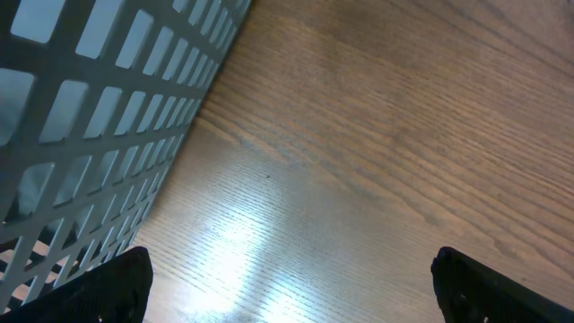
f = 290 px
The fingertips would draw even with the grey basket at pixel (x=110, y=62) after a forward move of 6 cm.
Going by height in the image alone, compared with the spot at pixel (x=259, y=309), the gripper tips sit higher.
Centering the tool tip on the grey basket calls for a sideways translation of 7 cm to the left.
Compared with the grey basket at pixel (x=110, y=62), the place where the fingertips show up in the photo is lower.
